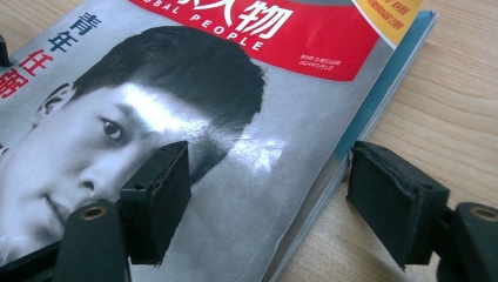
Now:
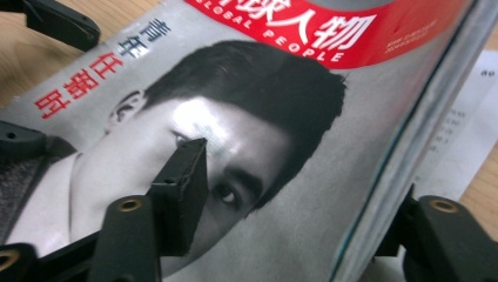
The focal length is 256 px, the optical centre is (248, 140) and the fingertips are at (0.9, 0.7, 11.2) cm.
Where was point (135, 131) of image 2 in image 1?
[63, 121]
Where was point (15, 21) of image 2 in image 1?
out of view
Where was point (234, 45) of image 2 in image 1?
[161, 31]
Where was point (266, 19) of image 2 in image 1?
[193, 4]
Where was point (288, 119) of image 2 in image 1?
[212, 100]
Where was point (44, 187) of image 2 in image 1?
out of view
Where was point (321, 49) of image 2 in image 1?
[243, 34]
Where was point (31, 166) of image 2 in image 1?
out of view
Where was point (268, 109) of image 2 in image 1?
[192, 92]
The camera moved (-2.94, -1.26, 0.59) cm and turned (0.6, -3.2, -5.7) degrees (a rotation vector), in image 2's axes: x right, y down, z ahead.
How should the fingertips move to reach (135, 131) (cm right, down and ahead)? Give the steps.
In image 1: (63, 121)
Lens distortion: small
Without the rotation = (63, 121) rotated by (-0.6, 3.2, 5.7) degrees = (87, 107)
Parallax in x = 87 - 135 = -48 px
Pixels from centre = 87 - 248 = -161 px
Depth = (focal length * move right - pixels from centre * move ahead) / parallax = (256 * (-2.94) - (-161) * 0.59) / (-48) = (-752.64 - (-94.99)) / (-48) = -657.65 / (-48) = 13.7 cm
Right of the camera = (x - centre x) * depth / focal length = (135 - 248) * 13.7 / 256 = -6.0 cm
Down from the camera = (y - centre y) * depth / focal length = (131 - 140) * 13.7 / 256 = -0.5 cm
From the fingertips = (right, down, depth) - fingertips = (-6.0, -0.5, 13.7) - (0.9, 0.7, 11.2) = (-6.9, -1.2, 2.5) cm
If I closed now, would that point be between the fingertips? no
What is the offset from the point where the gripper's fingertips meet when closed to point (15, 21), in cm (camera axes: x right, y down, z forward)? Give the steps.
In image 1: out of view, so can't triangulate
Estimated depth ~ 20.9 cm
Right of the camera = (x - centre x) * depth / focal length = (15 - 248) * 20.9 / 256 = -19.0 cm
Down from the camera = (y - centre y) * depth / focal length = (21 - 140) * 20.9 / 256 = -9.7 cm
From the fingertips = (right, down, depth) - fingertips = (-19.0, -9.7, 20.9) - (0.9, 0.7, 11.2) = (-19.9, -10.4, 9.7) cm
If I closed now, would that point be between the fingertips? no
